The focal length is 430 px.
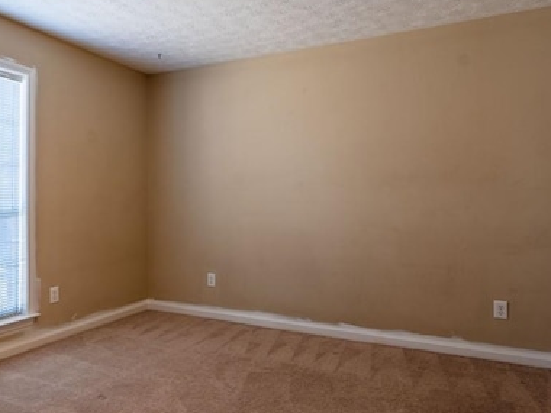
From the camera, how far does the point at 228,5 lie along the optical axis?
2837 mm

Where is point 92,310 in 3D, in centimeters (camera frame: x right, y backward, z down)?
(-166, -368, 94)

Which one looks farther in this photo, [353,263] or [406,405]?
[353,263]

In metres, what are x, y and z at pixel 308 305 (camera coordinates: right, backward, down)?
(0.27, -3.78, 0.85)

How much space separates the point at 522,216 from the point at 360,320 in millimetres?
1409

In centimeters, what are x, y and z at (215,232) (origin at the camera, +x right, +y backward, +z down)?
(-60, -412, 25)

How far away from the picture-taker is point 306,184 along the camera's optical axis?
12.4 ft

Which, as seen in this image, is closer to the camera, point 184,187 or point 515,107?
point 515,107

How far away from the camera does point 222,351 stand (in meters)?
3.23

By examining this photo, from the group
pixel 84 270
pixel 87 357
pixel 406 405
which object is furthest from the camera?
pixel 84 270

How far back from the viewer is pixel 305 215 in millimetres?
3779

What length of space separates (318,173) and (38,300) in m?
2.50

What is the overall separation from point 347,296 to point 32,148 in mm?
2781

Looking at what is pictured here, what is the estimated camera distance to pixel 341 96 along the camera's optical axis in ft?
11.9

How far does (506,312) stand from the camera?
10.6 feet

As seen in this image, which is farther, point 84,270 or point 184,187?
point 184,187

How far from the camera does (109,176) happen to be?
3857mm

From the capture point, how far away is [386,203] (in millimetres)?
3521

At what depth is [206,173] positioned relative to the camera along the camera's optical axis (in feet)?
13.6

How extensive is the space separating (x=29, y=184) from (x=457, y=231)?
128 inches

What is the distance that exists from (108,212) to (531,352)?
3522 millimetres

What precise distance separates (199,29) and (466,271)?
8.91 ft

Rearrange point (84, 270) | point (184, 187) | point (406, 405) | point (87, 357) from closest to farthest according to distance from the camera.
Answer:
1. point (406, 405)
2. point (87, 357)
3. point (84, 270)
4. point (184, 187)
